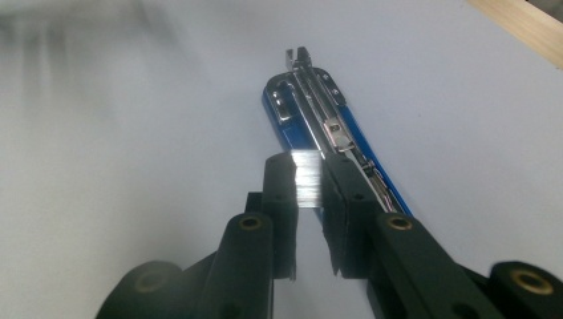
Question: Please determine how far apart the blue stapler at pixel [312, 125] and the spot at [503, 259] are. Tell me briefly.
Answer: They're about 136 millimeters apart.

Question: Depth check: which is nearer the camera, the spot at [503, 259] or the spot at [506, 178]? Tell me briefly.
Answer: The spot at [503, 259] sits closer.

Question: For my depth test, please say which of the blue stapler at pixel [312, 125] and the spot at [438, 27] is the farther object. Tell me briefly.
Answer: Looks like the spot at [438, 27].

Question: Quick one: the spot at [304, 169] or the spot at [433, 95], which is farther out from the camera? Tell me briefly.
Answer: Probably the spot at [433, 95].

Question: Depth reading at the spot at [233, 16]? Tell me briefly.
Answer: Around 304 millimeters.

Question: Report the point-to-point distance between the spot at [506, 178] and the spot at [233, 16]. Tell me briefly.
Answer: Somewhere around 283 millimeters.

